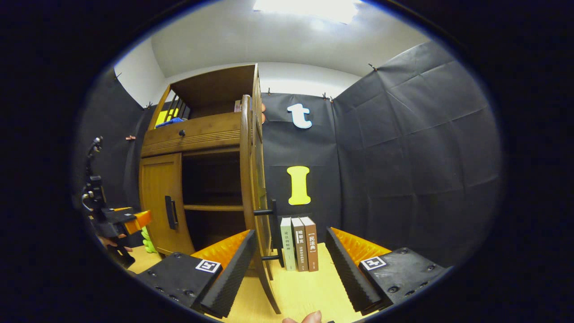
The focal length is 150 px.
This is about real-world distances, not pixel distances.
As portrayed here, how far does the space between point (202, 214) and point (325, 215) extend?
84.9 cm

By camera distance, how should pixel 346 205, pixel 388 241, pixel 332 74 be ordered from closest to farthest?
1. pixel 388 241
2. pixel 346 205
3. pixel 332 74

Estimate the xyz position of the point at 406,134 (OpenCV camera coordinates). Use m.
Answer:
(0.620, -0.179, 0.545)

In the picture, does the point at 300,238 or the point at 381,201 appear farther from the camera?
the point at 381,201

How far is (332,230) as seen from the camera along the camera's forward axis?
132 mm

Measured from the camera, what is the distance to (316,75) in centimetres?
158.9

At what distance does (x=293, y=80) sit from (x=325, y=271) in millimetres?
2013

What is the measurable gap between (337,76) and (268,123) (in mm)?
1554

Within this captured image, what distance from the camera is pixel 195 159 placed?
20.08 inches

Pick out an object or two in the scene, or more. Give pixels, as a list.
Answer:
- wooden floor (300, 291)

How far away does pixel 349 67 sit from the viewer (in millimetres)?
1580

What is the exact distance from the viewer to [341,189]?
41.09 inches

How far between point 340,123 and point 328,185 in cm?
58.7

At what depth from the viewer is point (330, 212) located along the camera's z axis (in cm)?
99.9

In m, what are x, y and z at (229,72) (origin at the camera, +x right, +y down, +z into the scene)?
(-0.329, -0.586, 0.599)

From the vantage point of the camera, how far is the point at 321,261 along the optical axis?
1.726 feet

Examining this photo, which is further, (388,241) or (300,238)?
(388,241)

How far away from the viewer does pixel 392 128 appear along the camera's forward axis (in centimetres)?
63.4
